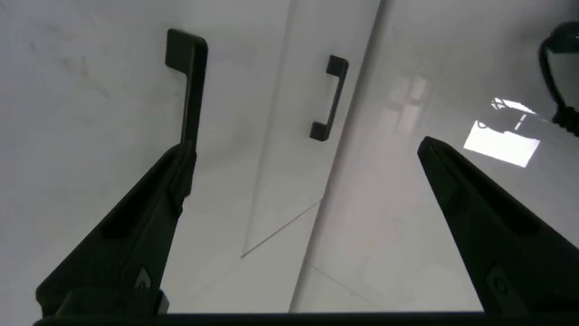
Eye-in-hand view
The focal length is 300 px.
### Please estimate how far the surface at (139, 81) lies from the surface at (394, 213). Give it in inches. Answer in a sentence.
The distance of the surface at (139, 81) from the surface at (394, 213) is about 18.7 in.

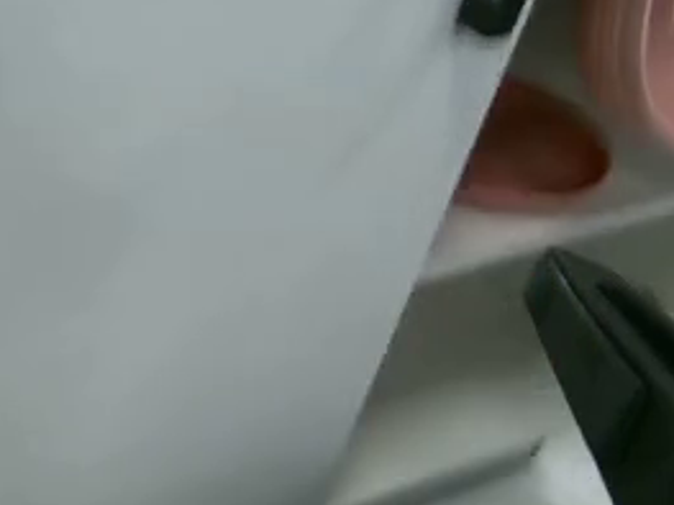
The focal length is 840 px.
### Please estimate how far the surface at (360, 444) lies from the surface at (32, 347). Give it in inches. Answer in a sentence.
The distance of the surface at (360, 444) from the surface at (32, 347) is about 18.1 in.

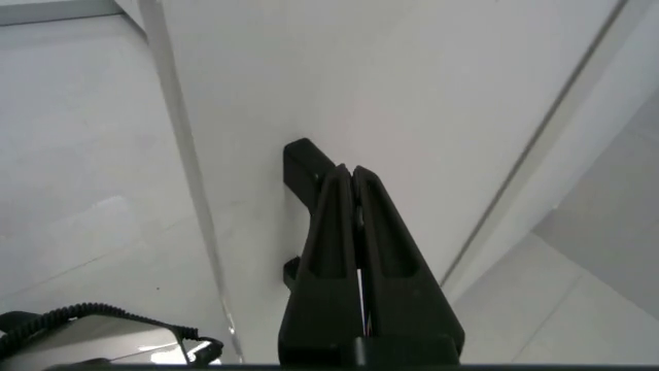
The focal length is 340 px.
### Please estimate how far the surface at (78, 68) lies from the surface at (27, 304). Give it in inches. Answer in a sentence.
The distance of the surface at (78, 68) from the surface at (27, 304) is about 32.5 in.

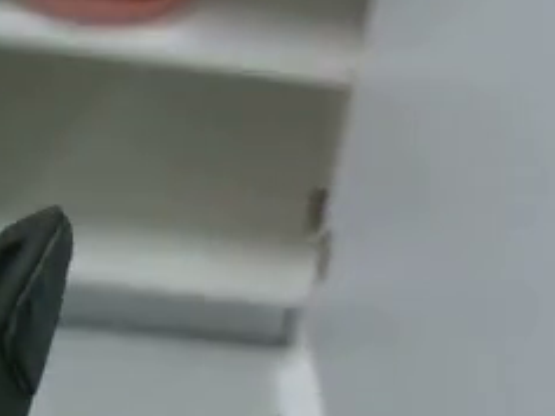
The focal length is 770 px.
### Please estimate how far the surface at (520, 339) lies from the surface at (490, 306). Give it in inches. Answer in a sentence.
The distance of the surface at (520, 339) from the surface at (490, 306) is about 1.4 in.

